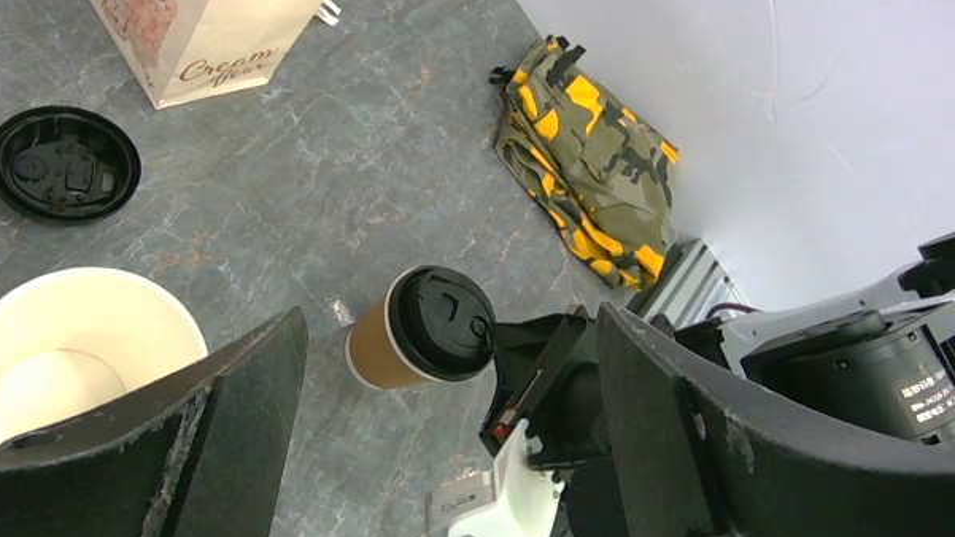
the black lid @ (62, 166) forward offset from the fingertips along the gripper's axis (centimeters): 23.9
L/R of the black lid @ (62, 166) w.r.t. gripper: left
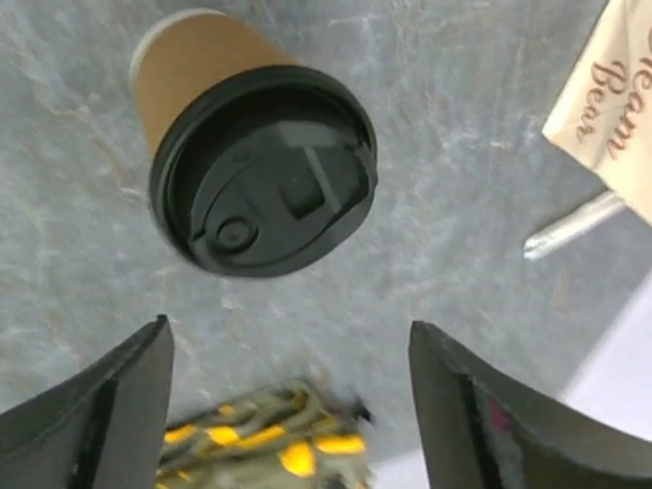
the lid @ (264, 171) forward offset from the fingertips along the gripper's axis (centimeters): 7.5
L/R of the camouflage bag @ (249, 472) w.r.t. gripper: left
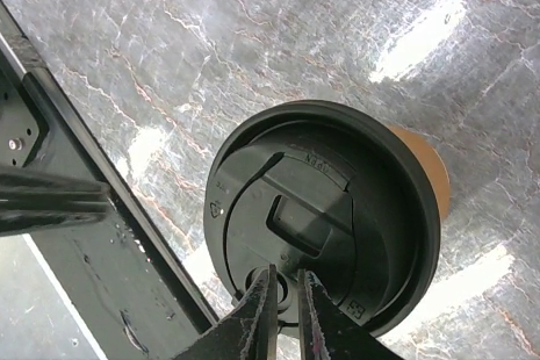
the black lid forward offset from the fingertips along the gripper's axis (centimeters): 1.7
